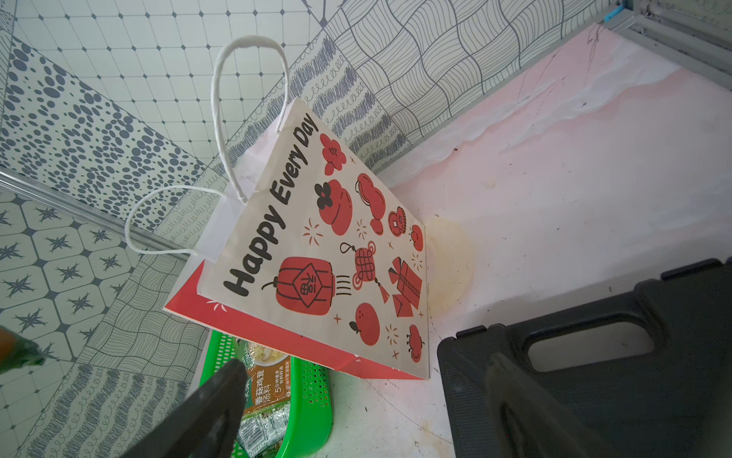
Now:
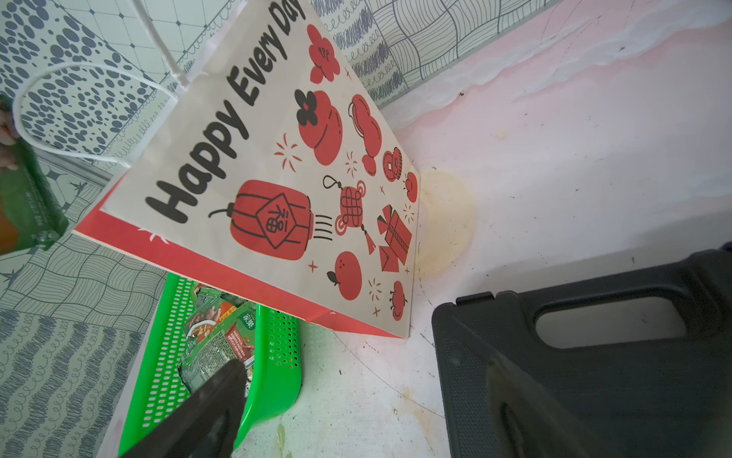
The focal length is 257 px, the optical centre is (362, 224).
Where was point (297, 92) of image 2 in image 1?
[316, 185]
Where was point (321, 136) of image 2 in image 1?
[336, 213]
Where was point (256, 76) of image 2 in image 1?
[288, 182]
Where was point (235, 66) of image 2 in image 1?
[274, 181]
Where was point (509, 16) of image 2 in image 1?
[491, 80]
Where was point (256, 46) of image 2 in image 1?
[287, 162]
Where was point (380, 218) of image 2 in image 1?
[391, 269]
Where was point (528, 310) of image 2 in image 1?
[516, 340]
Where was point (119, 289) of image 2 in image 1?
[170, 341]
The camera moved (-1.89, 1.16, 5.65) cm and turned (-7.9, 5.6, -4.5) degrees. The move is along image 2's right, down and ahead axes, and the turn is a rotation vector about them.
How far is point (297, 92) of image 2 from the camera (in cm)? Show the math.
Same point in image 1: (316, 185)
Lens distortion: small, but non-square pixels can throw off triangulation
Depth ≈ 18.1 cm
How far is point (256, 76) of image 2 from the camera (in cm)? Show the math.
Same point in image 1: (288, 182)
Lens distortion: small, but non-square pixels can throw off triangulation
Depth ≈ 15.5 cm
